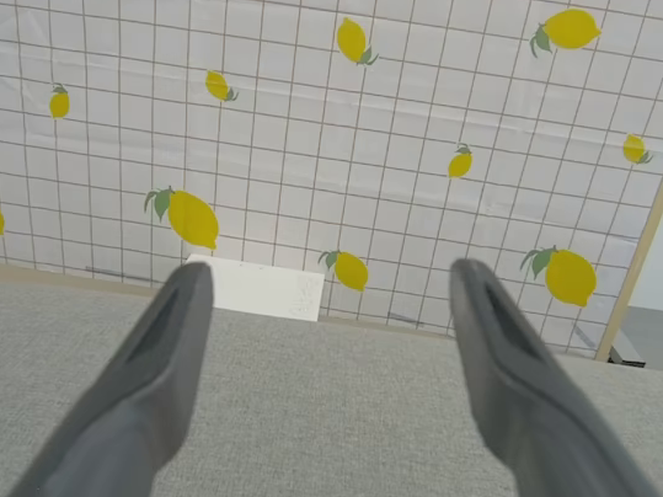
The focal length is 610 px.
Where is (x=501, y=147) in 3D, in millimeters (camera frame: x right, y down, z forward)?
(242, -147, 863)

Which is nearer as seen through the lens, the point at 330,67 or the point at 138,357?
the point at 138,357

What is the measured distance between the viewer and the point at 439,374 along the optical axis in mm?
399

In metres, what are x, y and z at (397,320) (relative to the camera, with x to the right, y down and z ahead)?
(0.109, 0.116, 0.990)

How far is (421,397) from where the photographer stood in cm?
36.9

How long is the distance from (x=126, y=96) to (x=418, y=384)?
0.670 m

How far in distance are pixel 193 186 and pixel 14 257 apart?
0.357 m

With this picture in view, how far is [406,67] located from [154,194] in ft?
1.404

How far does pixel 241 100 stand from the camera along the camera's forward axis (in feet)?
2.803

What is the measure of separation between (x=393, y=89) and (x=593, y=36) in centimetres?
27.0

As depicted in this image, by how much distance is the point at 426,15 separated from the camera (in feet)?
2.609

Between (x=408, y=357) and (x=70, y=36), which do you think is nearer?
(x=408, y=357)

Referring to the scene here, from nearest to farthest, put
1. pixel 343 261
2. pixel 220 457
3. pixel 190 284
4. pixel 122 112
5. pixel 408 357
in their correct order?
pixel 190 284 → pixel 220 457 → pixel 408 357 → pixel 122 112 → pixel 343 261

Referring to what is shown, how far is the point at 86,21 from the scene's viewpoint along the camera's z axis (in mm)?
815

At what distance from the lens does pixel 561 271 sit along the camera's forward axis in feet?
3.081

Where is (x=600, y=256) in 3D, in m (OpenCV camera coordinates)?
(0.410, 0.011, 0.925)

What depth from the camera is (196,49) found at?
82.6 centimetres

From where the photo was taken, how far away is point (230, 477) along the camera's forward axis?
0.288 metres

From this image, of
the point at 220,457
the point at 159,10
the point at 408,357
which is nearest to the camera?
the point at 220,457

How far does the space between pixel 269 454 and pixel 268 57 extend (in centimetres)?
64.3

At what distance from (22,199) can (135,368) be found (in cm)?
99.1

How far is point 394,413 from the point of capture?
0.351m
